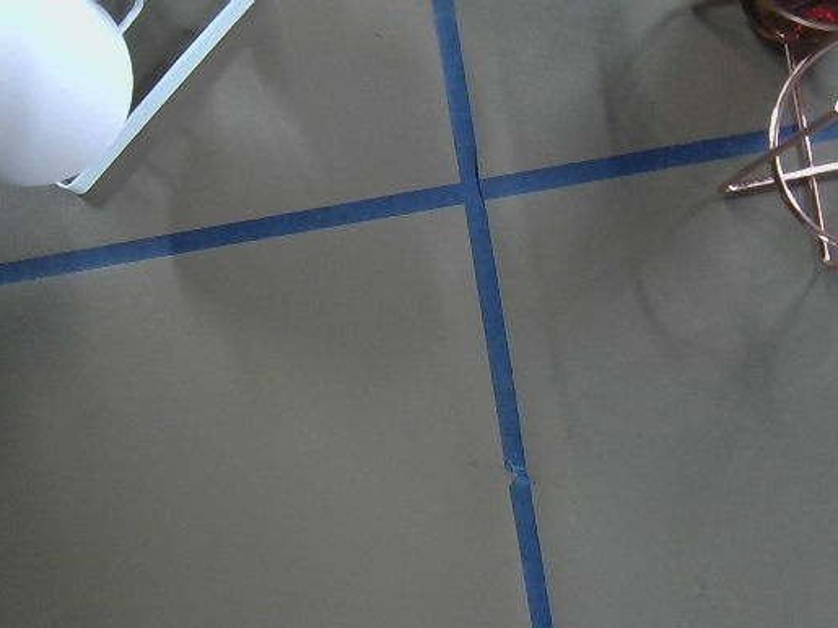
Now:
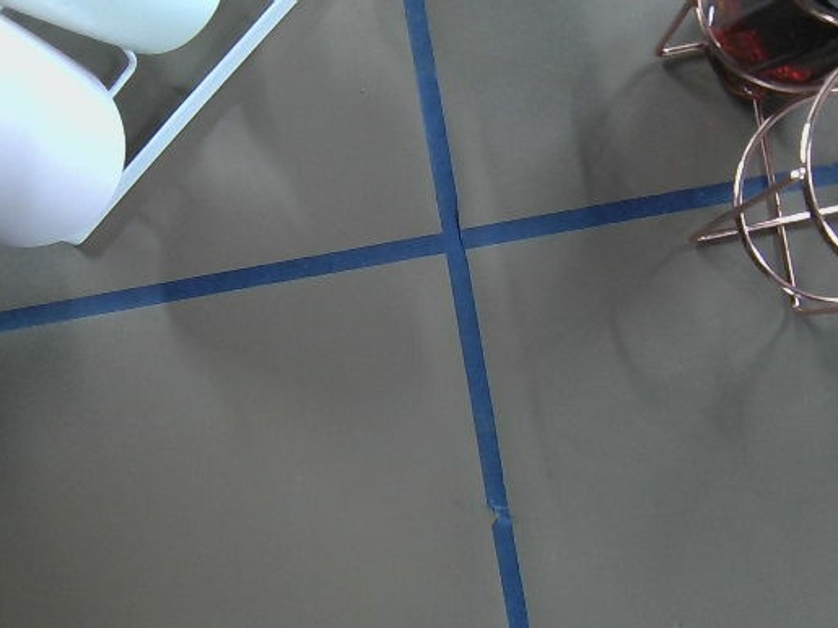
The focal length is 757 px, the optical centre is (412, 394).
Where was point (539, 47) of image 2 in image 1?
out of view
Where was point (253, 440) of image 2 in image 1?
[263, 397]
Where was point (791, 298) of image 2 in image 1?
[822, 251]
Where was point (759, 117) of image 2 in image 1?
[790, 62]
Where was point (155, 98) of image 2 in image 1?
[164, 40]
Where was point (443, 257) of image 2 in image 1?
[461, 208]
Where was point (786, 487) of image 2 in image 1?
[813, 448]
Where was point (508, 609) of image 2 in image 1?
[525, 572]
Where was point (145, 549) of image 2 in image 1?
[152, 509]
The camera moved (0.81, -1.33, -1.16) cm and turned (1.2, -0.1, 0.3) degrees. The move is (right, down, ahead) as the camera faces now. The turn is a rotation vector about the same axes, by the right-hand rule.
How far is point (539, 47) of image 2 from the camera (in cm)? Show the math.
Match in image 1: out of view, so can't triangulate
Depth by eye ~ 35.9 cm
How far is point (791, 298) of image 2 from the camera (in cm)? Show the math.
Match in image 1: (822, 251)
Lens distortion: small
Corrected for the turn = (822, 251) rotated by (-1.2, 0.1, -0.3) degrees = (821, 265)
Parallax in y = 265 - 298 = -33 px
Pixels from centre = 265 - 394 = -129 px
Depth = (focal length * move down - pixels from centre * move ahead) / parallax = (757 * (-1.33) - (-129) * (-1.16)) / (-33) = (-1006.81 - 149.64) / (-33) = -1156.45 / (-33) = 35.0 cm
